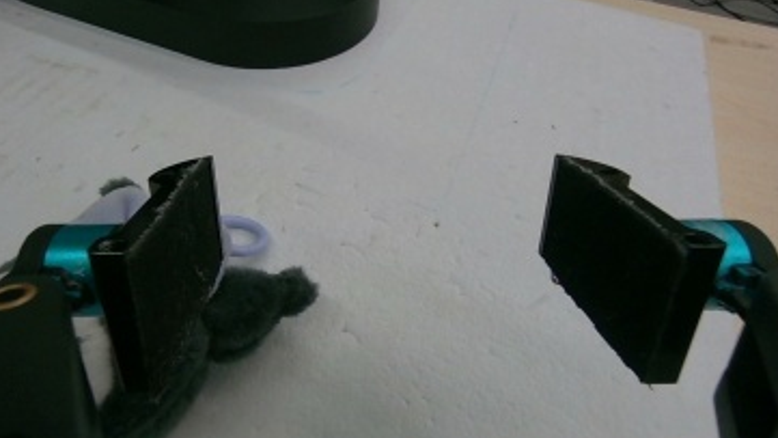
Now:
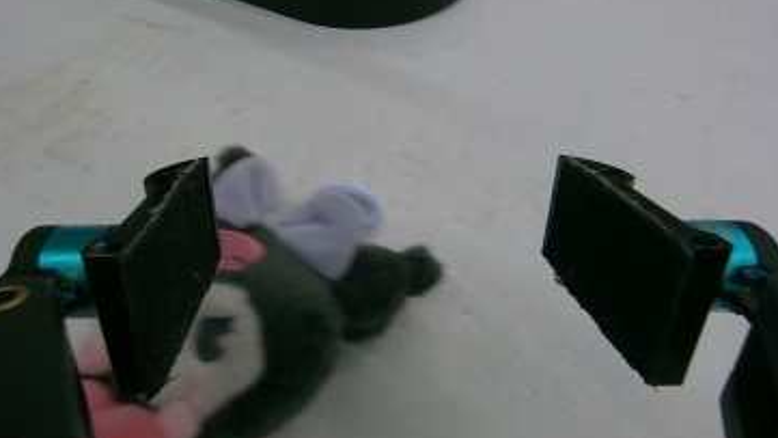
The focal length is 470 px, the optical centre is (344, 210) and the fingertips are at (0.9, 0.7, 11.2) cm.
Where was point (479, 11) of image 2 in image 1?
[375, 53]
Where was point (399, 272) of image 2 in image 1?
[272, 293]
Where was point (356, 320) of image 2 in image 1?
[222, 340]
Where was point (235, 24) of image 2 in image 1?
[143, 65]
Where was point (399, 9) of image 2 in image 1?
[301, 50]
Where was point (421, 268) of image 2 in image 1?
[293, 289]
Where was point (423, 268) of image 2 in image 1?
[296, 289]
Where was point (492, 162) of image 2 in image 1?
[380, 190]
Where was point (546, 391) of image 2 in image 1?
[419, 402]
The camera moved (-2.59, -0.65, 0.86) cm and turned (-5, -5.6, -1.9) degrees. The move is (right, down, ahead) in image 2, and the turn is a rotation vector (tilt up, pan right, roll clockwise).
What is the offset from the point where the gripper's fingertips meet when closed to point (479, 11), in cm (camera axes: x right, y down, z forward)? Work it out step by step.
Match in image 1: (375, 53)
Lens distortion: small
Corrected for the turn = (375, 53) rotated by (5, 5.6, 1.9) degrees = (430, 6)
Shift in x = 430 - 479 = -49 px
Pixels from centre = 430 - 344 = 86 px
Depth = (focal length * move right - pixels from centre * move ahead) / shift = (470 * (-2.59) - 86 * 0.86) / (-49) = (-1217.3 - 73.96) / (-49) = -1291.26 / (-49) = 26.4 cm
Right of the camera = (x - centre x) * depth / focal length = (479 - 344) * 26.4 / 470 = 7.6 cm
Down from the camera = (y - centre y) * depth / focal length = (11 - 210) * 26.4 / 470 = -11.2 cm
From the fingertips = (right, down, depth) - fingertips = (7.6, -11.2, 26.4) - (0.9, 0.7, 11.2) = (6.7, -11.9, 15.2) cm
Is that point where the fingertips would close? no
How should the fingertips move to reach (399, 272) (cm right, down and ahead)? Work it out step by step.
Match in image 1: (272, 293)
Lens distortion: small
Corrected for the turn = (272, 293) rotated by (5, 5.6, 1.9) degrees = (317, 249)
Shift in x = 317 - 399 = -82 px
Pixels from centre = 317 - 344 = -27 px
Depth = (focal length * move right - pixels from centre * move ahead) / shift = (470 * (-2.59) - (-27) * 0.86) / (-82) = (-1217.3 - (-23.22)) / (-82) = -1194.08 / (-82) = 14.6 cm
Right of the camera = (x - centre x) * depth / focal length = (399 - 344) * 14.6 / 470 = 1.7 cm
Down from the camera = (y - centre y) * depth / focal length = (272 - 210) * 14.6 / 470 = 1.9 cm
From the fingertips = (right, down, depth) - fingertips = (1.7, 1.9, 14.6) - (0.9, 0.7, 11.2) = (0.8, 1.2, 3.4) cm
Is that point where the fingertips would close? no
